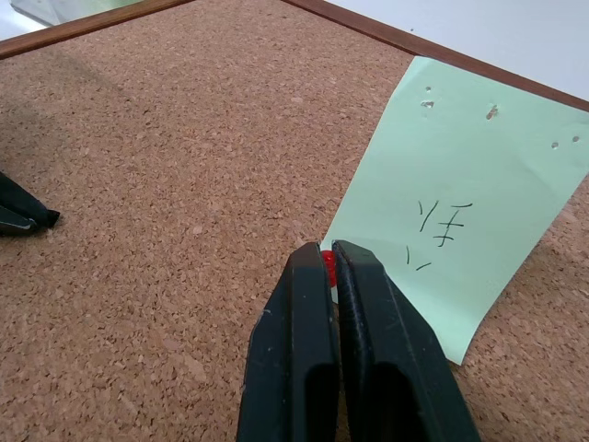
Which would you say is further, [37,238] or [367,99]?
[367,99]

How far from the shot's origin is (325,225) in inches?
4.90

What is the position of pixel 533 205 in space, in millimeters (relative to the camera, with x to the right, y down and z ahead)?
(64, -4, 94)

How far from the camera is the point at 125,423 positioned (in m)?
0.085

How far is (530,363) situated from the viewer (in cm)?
9.5

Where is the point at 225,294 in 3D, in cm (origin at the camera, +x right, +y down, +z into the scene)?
(-1.9, 2.2, 10.7)

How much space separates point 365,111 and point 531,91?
3.44 inches

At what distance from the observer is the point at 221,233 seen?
0.400ft

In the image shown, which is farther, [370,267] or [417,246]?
[417,246]

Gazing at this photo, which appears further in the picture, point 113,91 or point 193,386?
point 113,91

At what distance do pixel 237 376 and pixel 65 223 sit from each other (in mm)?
82

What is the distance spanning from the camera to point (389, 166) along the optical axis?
0.366 feet

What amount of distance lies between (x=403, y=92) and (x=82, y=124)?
5.43 inches

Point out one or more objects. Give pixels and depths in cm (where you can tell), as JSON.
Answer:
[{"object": "red pushpin", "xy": [329, 261]}, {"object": "green note", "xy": [466, 203], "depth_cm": 10.1}]

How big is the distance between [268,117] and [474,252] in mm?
104

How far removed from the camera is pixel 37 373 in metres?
0.093

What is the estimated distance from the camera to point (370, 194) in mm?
114

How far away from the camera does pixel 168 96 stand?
17.5 cm
